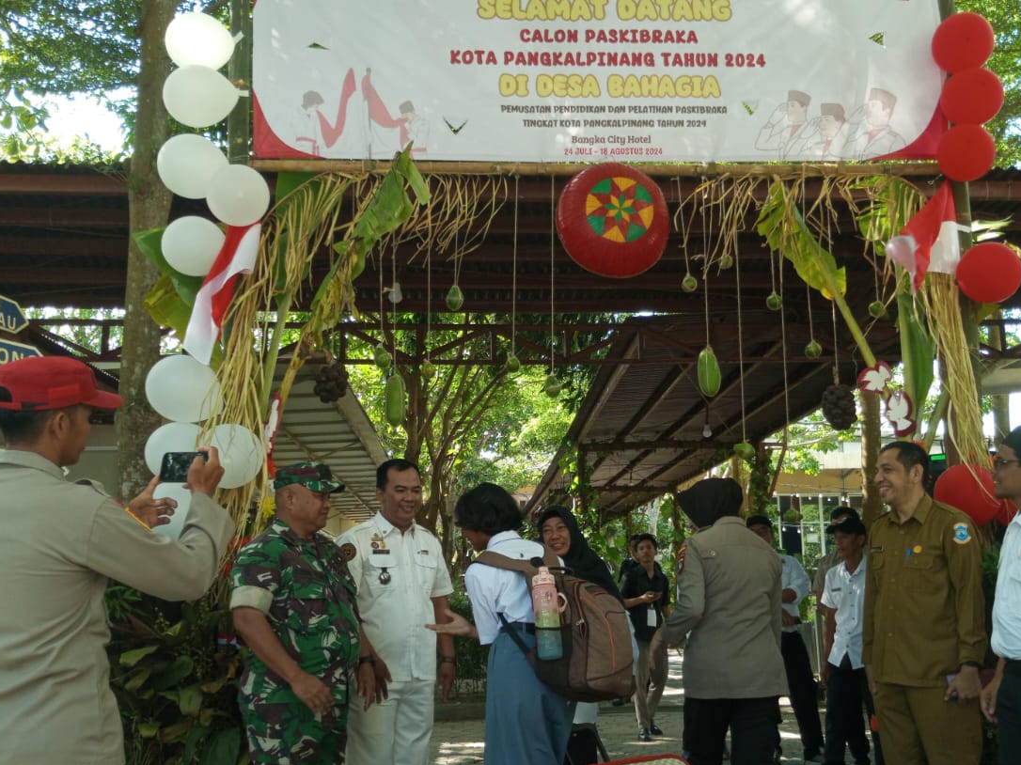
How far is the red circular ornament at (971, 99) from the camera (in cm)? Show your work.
Edges: (940, 96), (1004, 96)
True size ≈ 30.8 cm
Size in pixels = 1004 - 940 = 64 px
Focal length ≈ 1080 px
Depth = focal length * true size / size in pixels = 1080 * 30.8 / 64 = 519.8 cm
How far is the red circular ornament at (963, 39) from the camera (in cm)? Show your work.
Edges: (931, 43), (994, 43)
True size ≈ 30.7 cm
Size in pixels = 994 - 931 = 63 px
Depth = focal length * true size / size in pixels = 1080 * 30.7 / 63 = 526.3 cm
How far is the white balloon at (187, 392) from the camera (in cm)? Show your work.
Edges: (144, 388), (219, 388)
True size ≈ 31.8 cm
Size in pixels = 219 - 144 = 75 px
Depth = focal length * true size / size in pixels = 1080 * 31.8 / 75 = 457.9 cm
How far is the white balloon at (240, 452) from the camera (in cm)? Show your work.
Edges: (235, 423), (235, 489)
True size ≈ 26.9 cm
Size in pixels = 489 - 423 = 66 px
Depth = focal length * true size / size in pixels = 1080 * 26.9 / 66 = 440.2 cm
